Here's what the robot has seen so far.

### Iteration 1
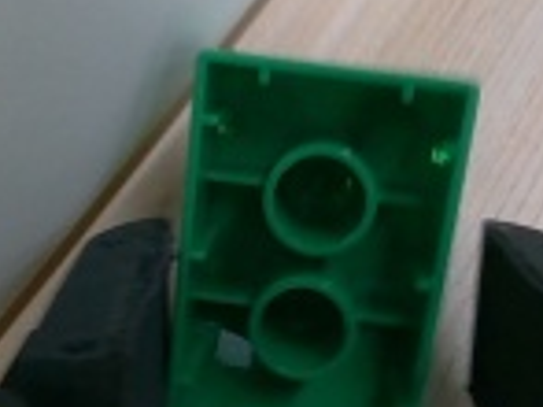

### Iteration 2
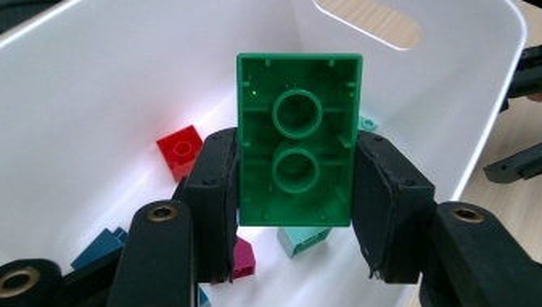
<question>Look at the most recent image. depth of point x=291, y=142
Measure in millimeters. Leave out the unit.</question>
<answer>98</answer>
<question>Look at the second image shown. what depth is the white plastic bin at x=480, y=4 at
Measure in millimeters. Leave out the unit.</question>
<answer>191</answer>
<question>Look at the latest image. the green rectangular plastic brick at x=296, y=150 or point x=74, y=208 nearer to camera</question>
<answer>green rectangular plastic brick at x=296, y=150</answer>
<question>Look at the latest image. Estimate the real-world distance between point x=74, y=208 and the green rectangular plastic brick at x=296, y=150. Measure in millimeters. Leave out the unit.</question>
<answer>196</answer>
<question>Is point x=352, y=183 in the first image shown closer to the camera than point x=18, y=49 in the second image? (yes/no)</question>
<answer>Yes</answer>
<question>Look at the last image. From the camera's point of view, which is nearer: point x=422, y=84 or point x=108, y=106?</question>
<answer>point x=108, y=106</answer>
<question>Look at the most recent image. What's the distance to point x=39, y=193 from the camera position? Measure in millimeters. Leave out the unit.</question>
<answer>195</answer>
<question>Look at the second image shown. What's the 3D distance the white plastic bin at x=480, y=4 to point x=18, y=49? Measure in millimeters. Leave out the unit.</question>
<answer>234</answer>
